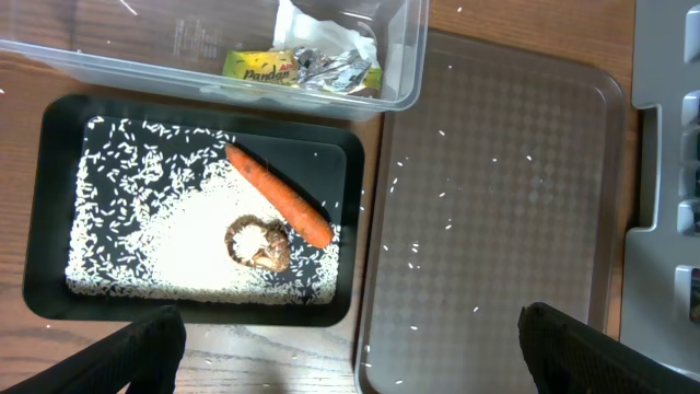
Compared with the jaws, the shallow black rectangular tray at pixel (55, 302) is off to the left.
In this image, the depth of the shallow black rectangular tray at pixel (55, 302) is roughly 0.316 m.
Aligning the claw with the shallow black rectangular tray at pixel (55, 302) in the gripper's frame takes 0.267 m to the left and 0.152 m down.
